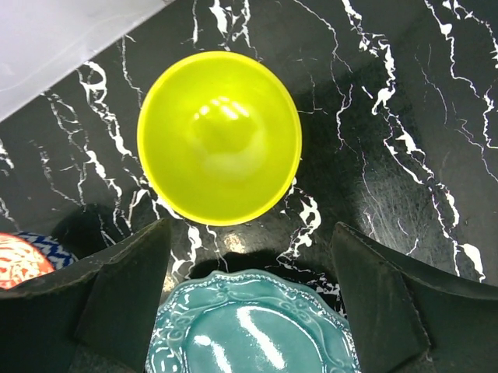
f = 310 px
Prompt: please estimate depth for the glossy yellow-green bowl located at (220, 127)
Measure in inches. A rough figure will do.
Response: Roughly 10 inches.

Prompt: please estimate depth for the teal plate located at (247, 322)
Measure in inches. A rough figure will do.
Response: Roughly 11 inches.

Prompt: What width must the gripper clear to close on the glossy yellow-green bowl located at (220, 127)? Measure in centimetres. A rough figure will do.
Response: 11 centimetres wide.

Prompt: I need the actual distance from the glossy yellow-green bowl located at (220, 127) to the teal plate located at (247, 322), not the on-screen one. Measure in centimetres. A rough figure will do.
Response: Best guess: 17 centimetres.

